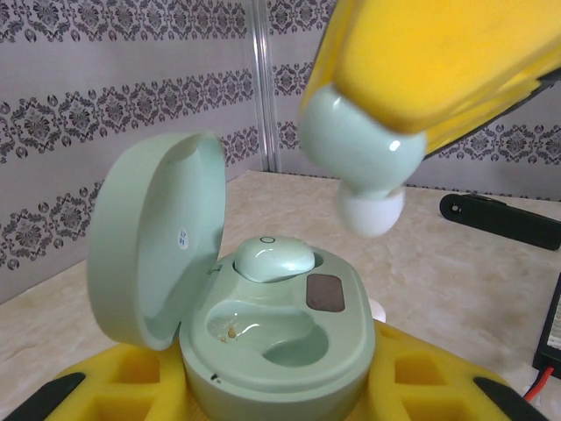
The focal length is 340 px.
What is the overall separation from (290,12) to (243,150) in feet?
1.07

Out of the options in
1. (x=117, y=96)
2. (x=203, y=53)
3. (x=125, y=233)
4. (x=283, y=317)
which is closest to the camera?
(x=125, y=233)

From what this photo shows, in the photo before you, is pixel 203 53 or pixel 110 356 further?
pixel 203 53

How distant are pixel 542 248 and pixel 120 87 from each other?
2.137 ft

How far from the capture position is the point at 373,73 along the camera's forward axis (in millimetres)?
51

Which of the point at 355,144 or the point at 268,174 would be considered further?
the point at 268,174

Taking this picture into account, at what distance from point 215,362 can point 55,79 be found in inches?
20.93

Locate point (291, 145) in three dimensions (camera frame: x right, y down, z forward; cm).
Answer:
(3.8, -17.1, 89.9)

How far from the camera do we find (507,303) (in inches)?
14.26

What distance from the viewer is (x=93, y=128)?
20.25 inches

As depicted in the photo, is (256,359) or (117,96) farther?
(117,96)

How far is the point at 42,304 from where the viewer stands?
42.8 centimetres

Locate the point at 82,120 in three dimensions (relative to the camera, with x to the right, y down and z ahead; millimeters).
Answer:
(-284, -132, 498)

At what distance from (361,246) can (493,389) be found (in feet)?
1.44

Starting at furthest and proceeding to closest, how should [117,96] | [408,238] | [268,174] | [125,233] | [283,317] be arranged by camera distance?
[268,174], [117,96], [408,238], [283,317], [125,233]

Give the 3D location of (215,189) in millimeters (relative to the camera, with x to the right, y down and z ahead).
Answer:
(-19, -7, 107)

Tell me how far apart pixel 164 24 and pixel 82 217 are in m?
0.36

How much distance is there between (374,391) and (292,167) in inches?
34.58

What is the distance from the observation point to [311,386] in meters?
0.06

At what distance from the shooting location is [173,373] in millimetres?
65

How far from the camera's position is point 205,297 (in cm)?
8.0

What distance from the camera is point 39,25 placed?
43.4 cm

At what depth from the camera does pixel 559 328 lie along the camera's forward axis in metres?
0.30
